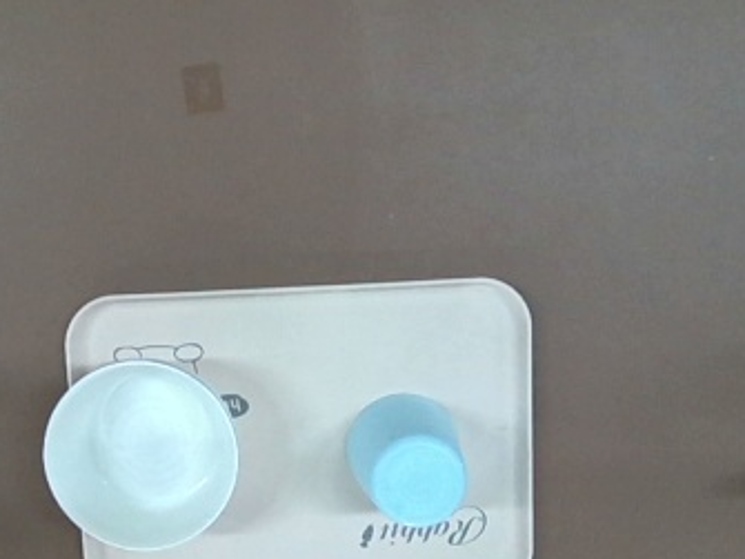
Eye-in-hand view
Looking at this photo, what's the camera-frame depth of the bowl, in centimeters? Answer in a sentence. The camera's distance to the bowl comes out to 56.9cm.
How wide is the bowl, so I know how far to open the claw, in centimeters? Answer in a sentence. The bowl is approximately 11.9cm in width.
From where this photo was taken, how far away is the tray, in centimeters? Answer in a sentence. In camera coordinates, the tray has a depth of 57.0cm.
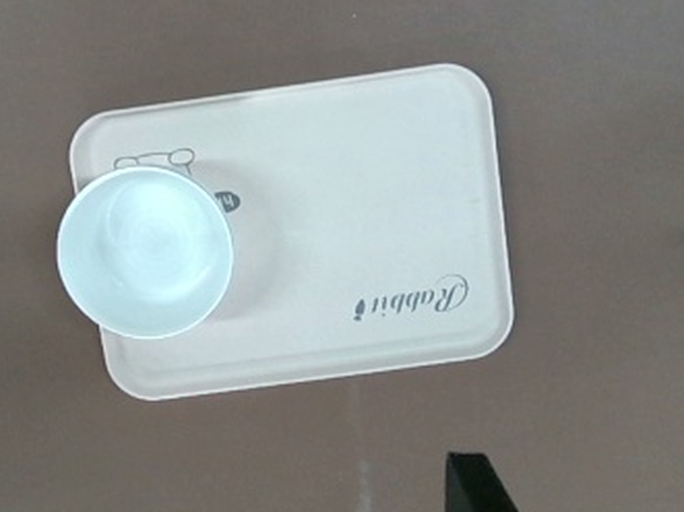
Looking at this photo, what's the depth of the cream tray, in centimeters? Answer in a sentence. The camera's distance to the cream tray comes out to 58.5cm.
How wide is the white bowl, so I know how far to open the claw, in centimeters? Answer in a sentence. The white bowl is approximately 12.0cm in width.
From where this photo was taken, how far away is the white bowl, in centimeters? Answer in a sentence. In camera coordinates, the white bowl has a depth of 58.1cm.
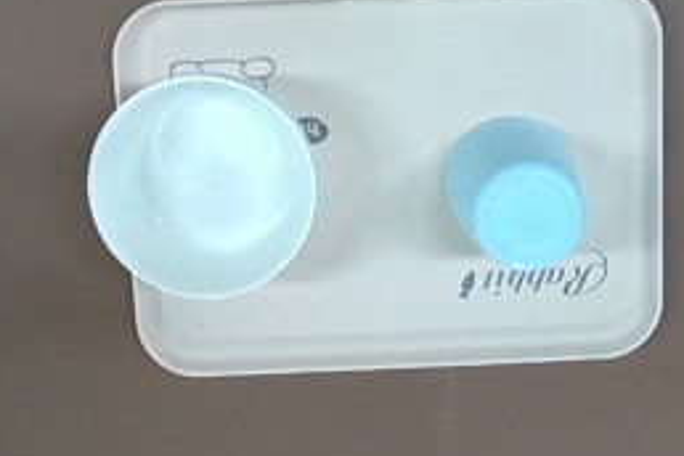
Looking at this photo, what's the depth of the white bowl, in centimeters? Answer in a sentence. The camera's distance to the white bowl comes out to 57.7cm.
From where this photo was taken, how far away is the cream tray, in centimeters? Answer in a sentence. In camera coordinates, the cream tray has a depth of 57.3cm.
